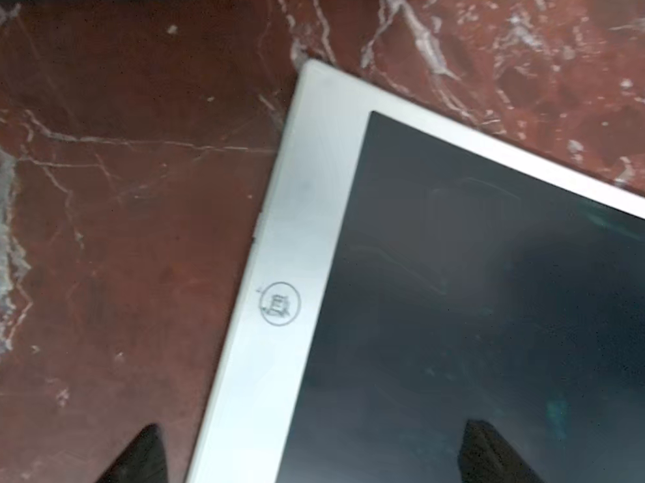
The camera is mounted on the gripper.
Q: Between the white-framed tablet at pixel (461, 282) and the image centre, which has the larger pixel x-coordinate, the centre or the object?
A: the object
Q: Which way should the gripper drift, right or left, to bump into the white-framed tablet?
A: right
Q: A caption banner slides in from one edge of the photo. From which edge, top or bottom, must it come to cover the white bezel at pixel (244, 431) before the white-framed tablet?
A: bottom
